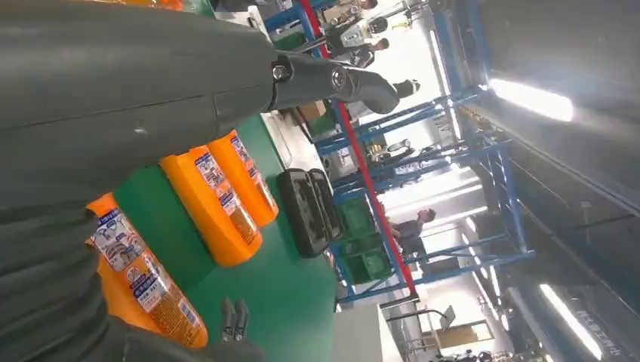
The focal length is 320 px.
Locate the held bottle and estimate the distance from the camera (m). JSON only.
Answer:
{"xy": [143, 287], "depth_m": 0.304}

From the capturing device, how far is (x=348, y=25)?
3212 millimetres

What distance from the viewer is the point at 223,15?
903 mm

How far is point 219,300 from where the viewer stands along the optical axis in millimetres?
497
